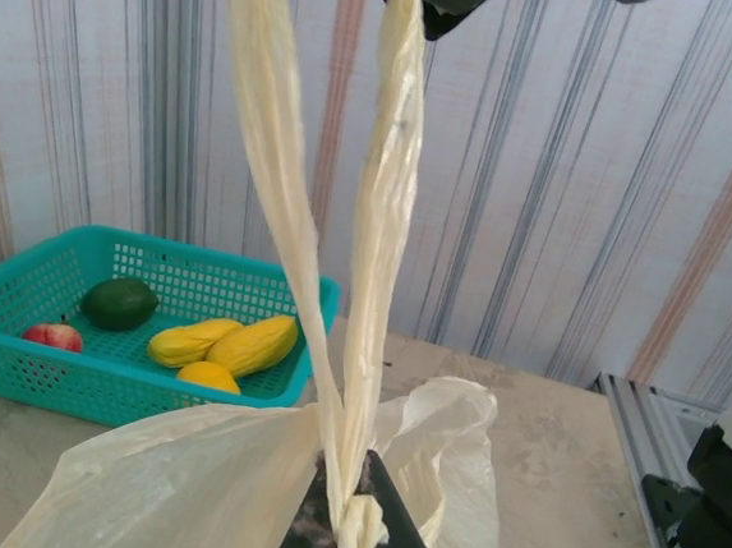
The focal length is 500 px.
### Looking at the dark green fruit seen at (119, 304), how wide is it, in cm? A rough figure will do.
8 cm

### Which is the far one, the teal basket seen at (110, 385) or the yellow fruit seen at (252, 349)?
the yellow fruit

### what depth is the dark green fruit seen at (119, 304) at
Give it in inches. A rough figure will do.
23 in

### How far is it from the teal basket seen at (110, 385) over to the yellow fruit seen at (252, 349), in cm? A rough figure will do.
17 cm

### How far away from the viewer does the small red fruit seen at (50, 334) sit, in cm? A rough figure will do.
52 cm

